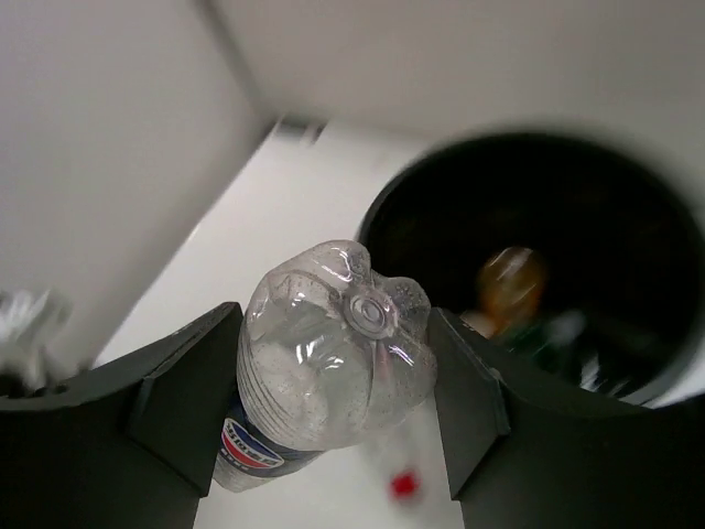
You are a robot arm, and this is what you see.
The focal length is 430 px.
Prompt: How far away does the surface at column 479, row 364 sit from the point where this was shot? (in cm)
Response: 9.3 cm or so.

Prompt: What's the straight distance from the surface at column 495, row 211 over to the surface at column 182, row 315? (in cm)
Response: ~53.6 cm

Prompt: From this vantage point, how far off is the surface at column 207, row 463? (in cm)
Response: About 11.3 cm.

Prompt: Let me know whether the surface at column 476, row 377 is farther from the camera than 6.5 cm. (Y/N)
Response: Y.

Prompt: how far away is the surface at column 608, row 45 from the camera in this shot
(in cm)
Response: 45.4 cm.

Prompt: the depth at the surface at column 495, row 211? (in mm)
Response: Looks like 424 mm.

